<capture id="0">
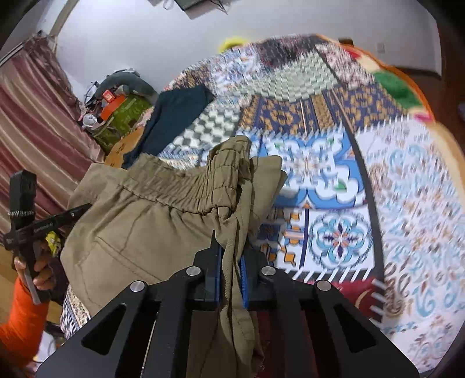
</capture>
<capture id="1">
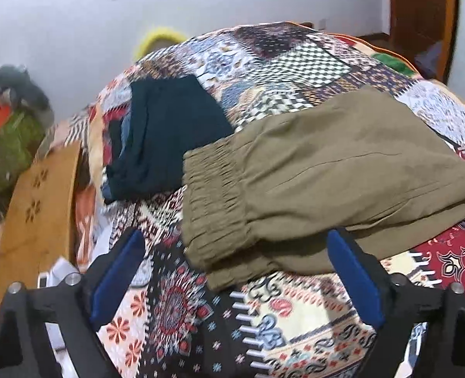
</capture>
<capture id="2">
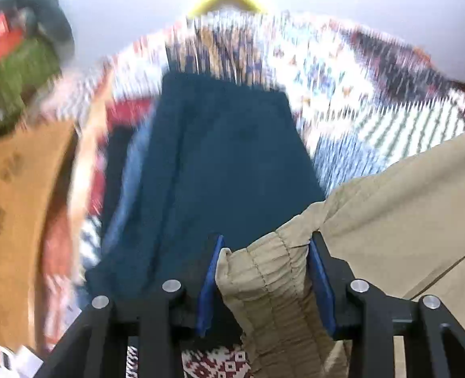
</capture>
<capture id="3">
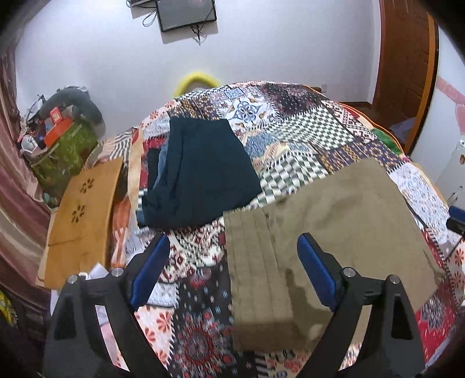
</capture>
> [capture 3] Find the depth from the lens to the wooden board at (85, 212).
429 millimetres
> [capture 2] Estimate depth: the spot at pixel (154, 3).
899 millimetres
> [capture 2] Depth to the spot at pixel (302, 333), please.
97 millimetres
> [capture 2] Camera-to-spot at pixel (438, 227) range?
121 millimetres
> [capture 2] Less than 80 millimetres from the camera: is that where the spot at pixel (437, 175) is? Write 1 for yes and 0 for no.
0
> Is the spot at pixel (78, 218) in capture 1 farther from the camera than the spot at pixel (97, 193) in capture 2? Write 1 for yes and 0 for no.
1
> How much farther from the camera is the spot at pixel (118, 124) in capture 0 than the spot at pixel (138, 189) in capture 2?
1049 millimetres
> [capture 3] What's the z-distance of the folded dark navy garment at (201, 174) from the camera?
387 millimetres
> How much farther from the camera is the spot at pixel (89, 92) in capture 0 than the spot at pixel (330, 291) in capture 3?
1185 millimetres
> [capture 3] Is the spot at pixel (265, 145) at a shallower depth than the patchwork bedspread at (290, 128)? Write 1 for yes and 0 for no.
1
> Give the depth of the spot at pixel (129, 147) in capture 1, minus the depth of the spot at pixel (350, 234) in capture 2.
299 millimetres
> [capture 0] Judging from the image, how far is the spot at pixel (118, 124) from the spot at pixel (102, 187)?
1441 millimetres
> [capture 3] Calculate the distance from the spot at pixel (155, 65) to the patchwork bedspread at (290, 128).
1176 millimetres
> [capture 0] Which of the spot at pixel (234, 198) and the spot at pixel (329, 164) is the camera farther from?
the spot at pixel (329, 164)
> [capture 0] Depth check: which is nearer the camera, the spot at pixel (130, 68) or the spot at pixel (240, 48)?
the spot at pixel (240, 48)
